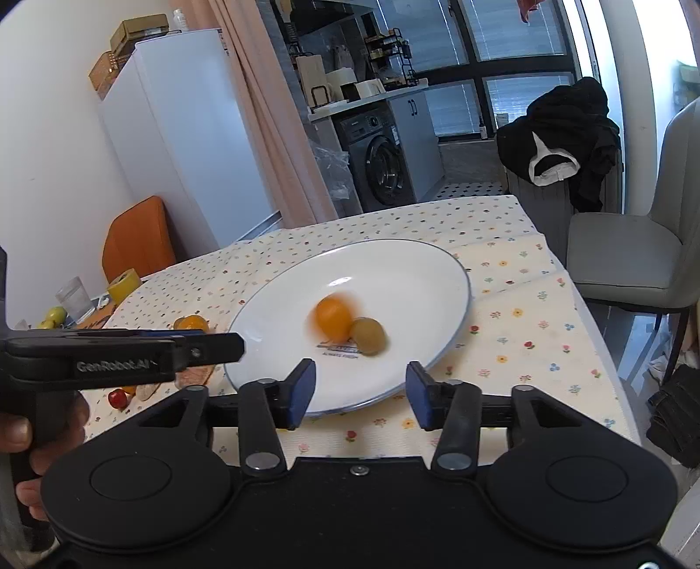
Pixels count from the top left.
* **measured depth of the grey chair at [625, 254]:** 0.678 metres.
* **the yellow tape roll at [124, 284] → the white plate at [437, 262] length:** 0.626 metres.
* **the white plate at [437, 262] camera distance:** 0.278 metres.
* **the spot at pixel [242, 286] camera range:** 0.436 metres.
